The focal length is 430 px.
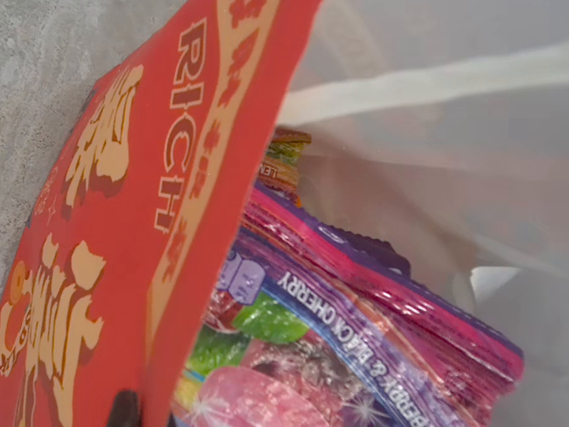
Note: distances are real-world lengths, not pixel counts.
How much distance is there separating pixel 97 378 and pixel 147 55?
88mm

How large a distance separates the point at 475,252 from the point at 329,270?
0.220 ft

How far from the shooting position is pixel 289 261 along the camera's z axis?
148 millimetres

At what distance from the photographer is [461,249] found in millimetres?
201

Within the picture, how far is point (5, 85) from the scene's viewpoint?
0.261 meters

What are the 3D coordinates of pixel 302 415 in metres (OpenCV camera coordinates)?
(0.003, 0.057, 0.149)

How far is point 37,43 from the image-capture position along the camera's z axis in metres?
0.275

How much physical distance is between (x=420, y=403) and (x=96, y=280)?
0.354ft

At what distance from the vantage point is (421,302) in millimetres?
170

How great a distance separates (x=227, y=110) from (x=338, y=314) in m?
0.092

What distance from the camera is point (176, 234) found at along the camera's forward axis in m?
0.082

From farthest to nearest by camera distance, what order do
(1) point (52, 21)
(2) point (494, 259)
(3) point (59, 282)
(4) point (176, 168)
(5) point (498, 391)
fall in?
1. (1) point (52, 21)
2. (2) point (494, 259)
3. (5) point (498, 391)
4. (3) point (59, 282)
5. (4) point (176, 168)

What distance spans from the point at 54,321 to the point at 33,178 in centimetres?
17.8

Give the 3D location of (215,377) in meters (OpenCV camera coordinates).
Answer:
(-0.022, 0.047, 0.139)

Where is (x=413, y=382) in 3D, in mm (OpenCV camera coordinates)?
(36, 48, 162)

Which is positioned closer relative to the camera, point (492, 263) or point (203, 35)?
point (203, 35)

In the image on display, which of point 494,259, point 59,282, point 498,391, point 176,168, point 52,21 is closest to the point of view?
point 176,168

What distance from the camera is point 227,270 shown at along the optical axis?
138mm

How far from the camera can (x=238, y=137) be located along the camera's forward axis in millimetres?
72

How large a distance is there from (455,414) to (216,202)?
125 millimetres

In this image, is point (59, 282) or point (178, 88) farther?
point (59, 282)

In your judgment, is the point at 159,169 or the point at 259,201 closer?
the point at 159,169

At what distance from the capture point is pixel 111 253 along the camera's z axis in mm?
113
